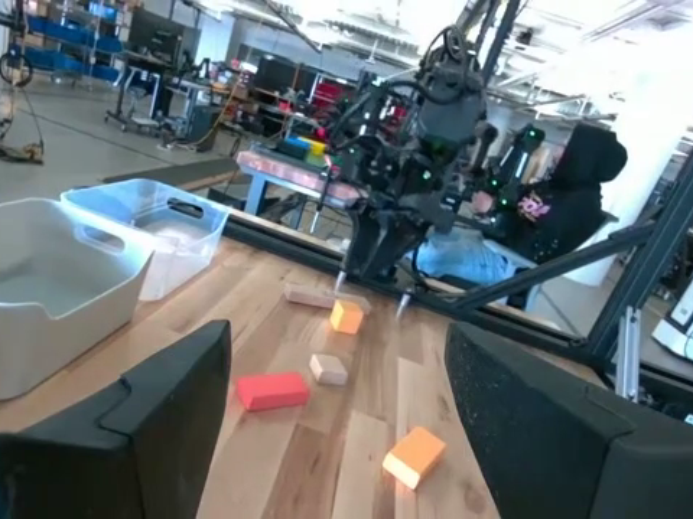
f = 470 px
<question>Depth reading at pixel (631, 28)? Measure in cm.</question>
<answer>402.1</answer>
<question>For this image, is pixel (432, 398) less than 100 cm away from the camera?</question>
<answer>yes</answer>
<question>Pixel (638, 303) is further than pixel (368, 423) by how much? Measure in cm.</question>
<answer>28.5</answer>
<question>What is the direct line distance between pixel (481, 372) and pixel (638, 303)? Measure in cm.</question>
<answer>72.5</answer>
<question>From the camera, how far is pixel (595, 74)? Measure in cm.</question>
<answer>419.2</answer>
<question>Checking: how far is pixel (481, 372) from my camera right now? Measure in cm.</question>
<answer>9.2</answer>
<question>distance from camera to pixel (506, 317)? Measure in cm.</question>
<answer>79.2</answer>
